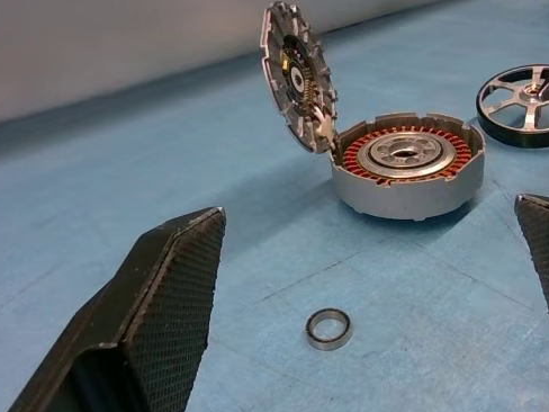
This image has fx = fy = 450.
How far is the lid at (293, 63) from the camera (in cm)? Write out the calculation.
Real size ~ 9.1 cm
Edges: (273, 4), (324, 151)
Size in the image = sqrt((324 - 273)**2 + (151 - 4)**2) = 156 px
Depth = focal length * real size / size in the image = 450 * 9.1 / 156 = 26.2 cm
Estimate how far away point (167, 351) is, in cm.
7.3
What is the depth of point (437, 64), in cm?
52.5
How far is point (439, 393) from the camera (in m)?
0.168
